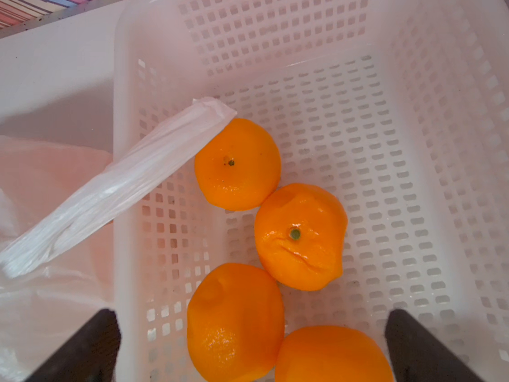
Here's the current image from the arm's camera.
How far does the white basket lie from the point of view of this shot (mm)? Return JSON.
Answer:
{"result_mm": 301}
What gripper opening do I need for the orange located at (299, 226) (mm)? Return JSON.
Answer:
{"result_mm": 66}
